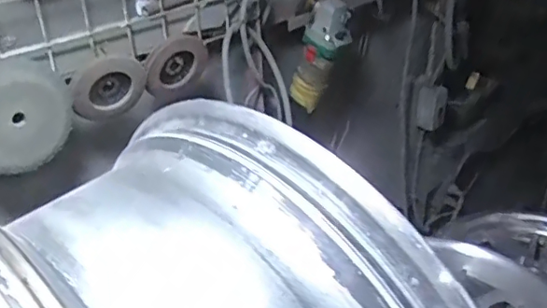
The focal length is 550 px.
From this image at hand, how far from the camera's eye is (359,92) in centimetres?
114.6

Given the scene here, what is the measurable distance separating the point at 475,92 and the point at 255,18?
33.06 inches

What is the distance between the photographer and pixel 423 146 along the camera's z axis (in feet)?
4.308

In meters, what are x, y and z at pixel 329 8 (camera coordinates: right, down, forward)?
(0.087, -0.226, 0.864)

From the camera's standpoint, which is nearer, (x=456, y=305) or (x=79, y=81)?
(x=456, y=305)

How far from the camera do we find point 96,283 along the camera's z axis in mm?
308

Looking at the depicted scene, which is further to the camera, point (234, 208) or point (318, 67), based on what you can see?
point (318, 67)

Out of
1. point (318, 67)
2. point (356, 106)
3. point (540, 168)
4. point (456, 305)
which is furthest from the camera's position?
point (540, 168)

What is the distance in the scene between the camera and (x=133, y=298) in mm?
302

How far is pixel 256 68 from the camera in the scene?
817mm

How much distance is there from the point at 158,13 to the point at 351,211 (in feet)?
1.421

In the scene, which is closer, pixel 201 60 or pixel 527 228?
pixel 201 60

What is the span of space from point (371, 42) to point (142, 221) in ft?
2.633

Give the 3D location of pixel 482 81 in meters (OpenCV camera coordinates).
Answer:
(0.516, -0.179, 1.390)

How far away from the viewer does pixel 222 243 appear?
0.336m

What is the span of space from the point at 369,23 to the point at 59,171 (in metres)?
0.623

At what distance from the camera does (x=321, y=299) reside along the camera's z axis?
0.320 m

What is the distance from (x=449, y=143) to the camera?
1.500 meters

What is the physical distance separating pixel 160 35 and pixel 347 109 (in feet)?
1.860

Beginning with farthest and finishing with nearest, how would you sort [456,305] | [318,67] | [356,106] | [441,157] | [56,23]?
[441,157] > [356,106] > [318,67] > [56,23] > [456,305]

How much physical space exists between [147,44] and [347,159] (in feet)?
2.201

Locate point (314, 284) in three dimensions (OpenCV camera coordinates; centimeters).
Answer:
(2.4, 7.7, 32.4)

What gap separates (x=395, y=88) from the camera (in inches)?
46.67
